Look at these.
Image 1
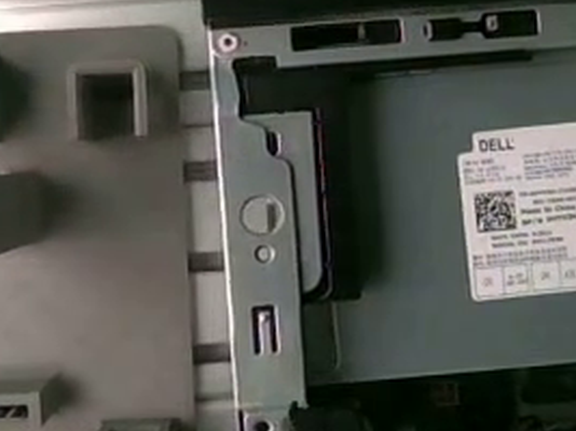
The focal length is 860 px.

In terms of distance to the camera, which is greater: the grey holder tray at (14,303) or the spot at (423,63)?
the grey holder tray at (14,303)
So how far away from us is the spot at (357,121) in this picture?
215 mm
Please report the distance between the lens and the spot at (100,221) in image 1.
369 mm
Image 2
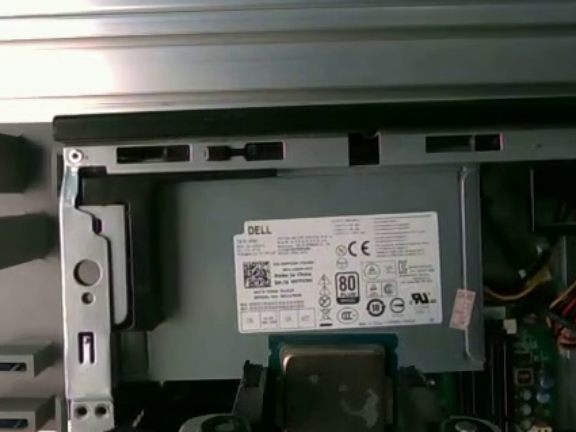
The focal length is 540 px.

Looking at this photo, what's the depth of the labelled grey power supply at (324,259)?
204 mm
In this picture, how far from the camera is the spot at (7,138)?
339 mm
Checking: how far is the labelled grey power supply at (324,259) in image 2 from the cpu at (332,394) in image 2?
60 mm
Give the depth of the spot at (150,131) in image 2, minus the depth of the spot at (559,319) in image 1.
-30 mm
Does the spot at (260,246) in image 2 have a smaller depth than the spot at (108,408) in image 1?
yes
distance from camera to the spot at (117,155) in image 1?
367 mm
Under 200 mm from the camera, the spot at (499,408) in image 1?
no
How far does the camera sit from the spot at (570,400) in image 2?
361 mm
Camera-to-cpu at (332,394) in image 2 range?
155 mm
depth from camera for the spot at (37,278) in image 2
364 mm
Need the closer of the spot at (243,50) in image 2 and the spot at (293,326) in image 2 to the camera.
the spot at (293,326) in image 2
